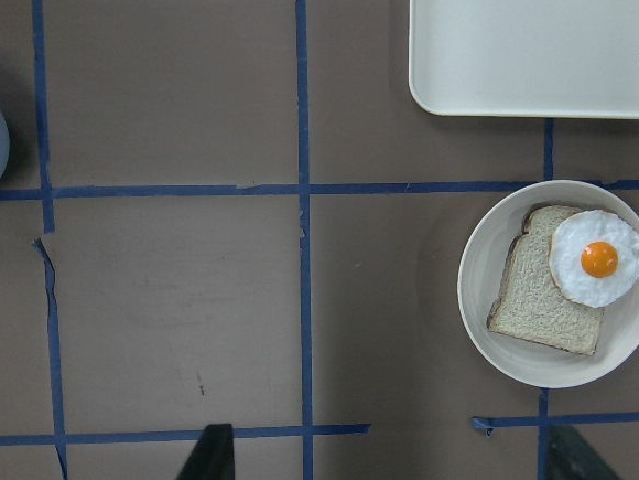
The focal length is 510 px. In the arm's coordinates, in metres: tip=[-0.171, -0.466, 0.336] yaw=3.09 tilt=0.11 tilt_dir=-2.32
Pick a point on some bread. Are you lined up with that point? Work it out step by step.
Bread: pixel (530, 311)
Where the gripper would land: (338, 302)
Gap right in the image ≈ 0.182 m
Gap up in the image ≈ -0.012 m
Image right, in the arm's axes = (cos(yaw), sin(yaw)) = (cos(3.09), sin(3.09)) = (-0.999, 0.052)
Image up, in the arm's axes = (-sin(yaw), cos(yaw)) = (-0.052, -0.999)
Move = gap right · image right + gap up · image up = 0.182 · (-0.999, 0.052) + (-0.012) · (-0.052, -0.999) = (-0.181, 0.021) m
Target = tip + move = (-0.171, -0.466) + (-0.181, 0.021) = (-0.352, -0.445) m
Distance to move = √((-0.181)² + 0.021²) = 0.182 m
Lined up (within 0.02 m)? 0.182 ≥ 0.02, so no
